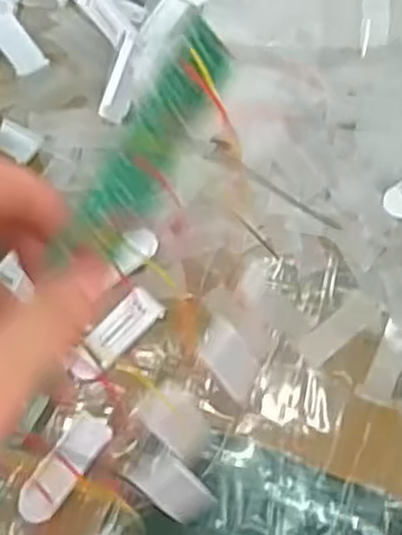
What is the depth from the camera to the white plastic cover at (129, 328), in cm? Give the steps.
Opposite edges: (92, 358), (153, 297)
Physical span parallel to the image plane ≈ 4.7 cm
Span in pixels = √((153 - 92)² + (358 - 297)²) = 86 px
Focal length ≈ 770 px
Depth = focal length × physical span / span in pixels = 770 × 4.7 / 86 = 42.1 cm
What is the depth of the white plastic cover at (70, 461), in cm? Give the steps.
Opposite edges: (100, 418), (23, 521)
Physical span parallel to the image plane ≈ 6.6 cm
Span in pixels = √((100 - 23)² + (521 - 418)²) = 129 px
Depth = focal length × physical span / span in pixels = 770 × 6.6 / 129 = 39.4 cm
